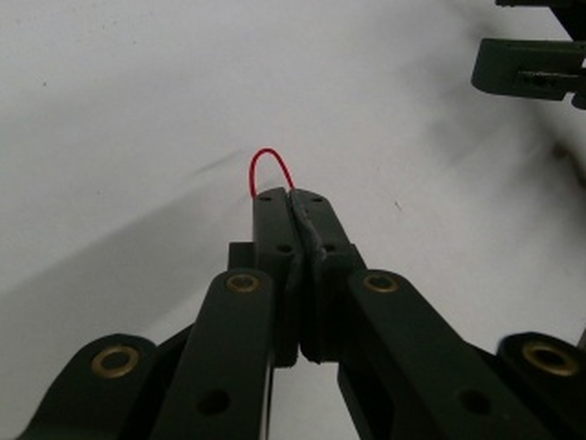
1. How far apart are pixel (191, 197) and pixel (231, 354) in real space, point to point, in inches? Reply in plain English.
The straight-line distance between pixel (191, 197) and pixel (231, 354) is 3.4 inches.
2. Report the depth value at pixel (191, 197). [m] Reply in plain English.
The z-distance from the camera to pixel (191, 197) is 0.135 meters.
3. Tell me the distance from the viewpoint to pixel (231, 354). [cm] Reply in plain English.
The camera sees pixel (231, 354) at a depth of 5.7 centimeters.
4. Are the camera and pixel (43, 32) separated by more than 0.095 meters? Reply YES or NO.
YES
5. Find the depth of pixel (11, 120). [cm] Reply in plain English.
From the viewpoint of this photo, pixel (11, 120) is 11.3 centimeters away.
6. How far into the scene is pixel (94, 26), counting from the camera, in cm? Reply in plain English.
The camera is separated from pixel (94, 26) by 13.4 centimeters.
